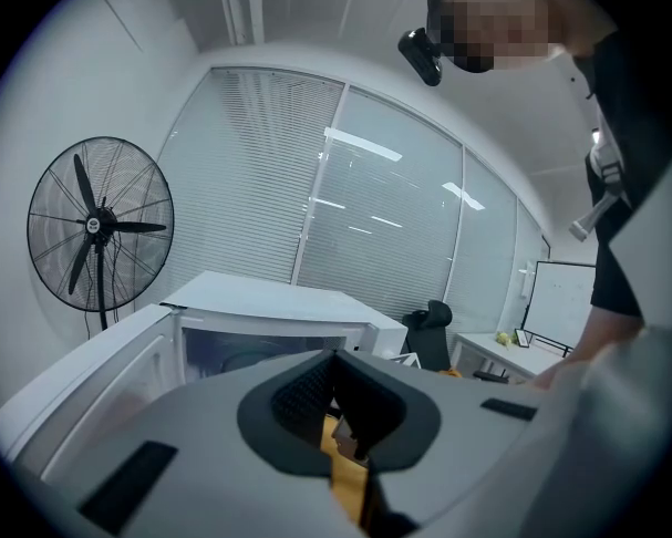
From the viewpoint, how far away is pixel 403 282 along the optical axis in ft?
3.424

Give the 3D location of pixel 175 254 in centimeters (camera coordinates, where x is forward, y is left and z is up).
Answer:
(71.9, 90.3, 8.7)

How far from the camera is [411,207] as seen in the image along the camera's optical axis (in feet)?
3.326

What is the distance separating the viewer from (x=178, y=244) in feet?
2.363

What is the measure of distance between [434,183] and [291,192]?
3.280 feet

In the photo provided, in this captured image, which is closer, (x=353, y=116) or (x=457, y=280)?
(x=353, y=116)

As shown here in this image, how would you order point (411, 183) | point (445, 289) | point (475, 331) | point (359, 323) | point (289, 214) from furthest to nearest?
1. point (475, 331)
2. point (445, 289)
3. point (411, 183)
4. point (289, 214)
5. point (359, 323)

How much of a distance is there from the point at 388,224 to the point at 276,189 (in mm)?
678

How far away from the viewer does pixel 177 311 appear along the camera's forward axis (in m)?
0.165

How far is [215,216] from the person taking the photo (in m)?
0.762

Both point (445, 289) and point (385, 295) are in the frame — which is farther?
point (445, 289)

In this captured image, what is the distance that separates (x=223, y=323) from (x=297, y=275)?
68.6 centimetres

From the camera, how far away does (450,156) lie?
107.2 centimetres

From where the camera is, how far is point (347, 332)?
0.307m

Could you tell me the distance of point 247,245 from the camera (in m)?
0.819

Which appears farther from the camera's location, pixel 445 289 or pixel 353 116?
pixel 445 289

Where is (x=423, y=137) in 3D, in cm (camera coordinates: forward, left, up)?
(100.3, -67.0, 100.0)

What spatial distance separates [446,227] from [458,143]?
33.51 inches

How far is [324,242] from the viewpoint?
0.910 m

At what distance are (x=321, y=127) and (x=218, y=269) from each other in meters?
1.029

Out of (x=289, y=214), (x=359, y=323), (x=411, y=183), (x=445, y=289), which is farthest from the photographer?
(x=445, y=289)

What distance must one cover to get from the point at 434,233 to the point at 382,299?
23.71 inches

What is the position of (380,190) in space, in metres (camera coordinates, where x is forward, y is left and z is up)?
(0.957, -0.272, 0.479)
